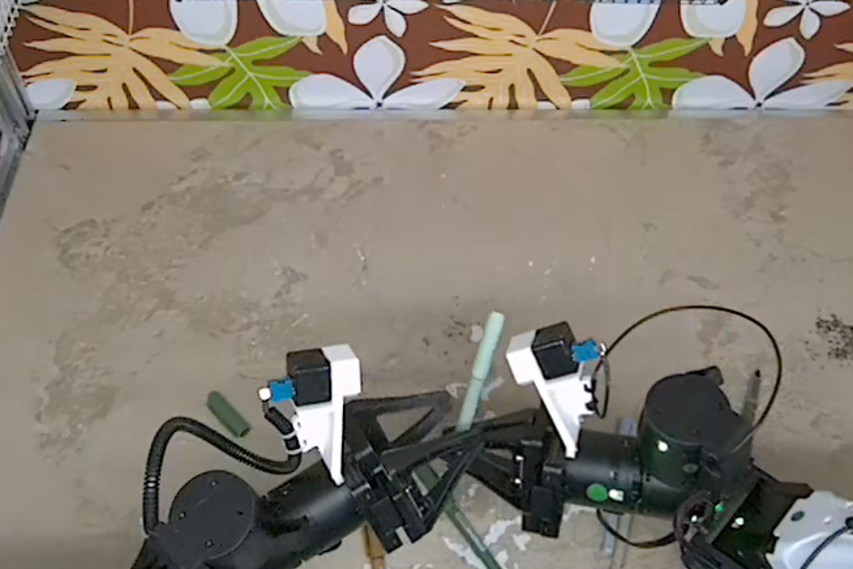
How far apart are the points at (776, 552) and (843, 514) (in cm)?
4.9
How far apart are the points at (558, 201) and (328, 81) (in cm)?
33.2
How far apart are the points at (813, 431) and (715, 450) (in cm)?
39.4
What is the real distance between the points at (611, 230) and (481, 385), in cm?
44.1
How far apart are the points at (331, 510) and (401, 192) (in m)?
0.531
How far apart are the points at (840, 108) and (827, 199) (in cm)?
18.0
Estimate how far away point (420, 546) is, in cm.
88.5
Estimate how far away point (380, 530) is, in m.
0.663
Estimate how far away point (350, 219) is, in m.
1.138
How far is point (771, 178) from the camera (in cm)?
116.7
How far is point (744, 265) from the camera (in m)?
1.086
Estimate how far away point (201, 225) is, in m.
1.121
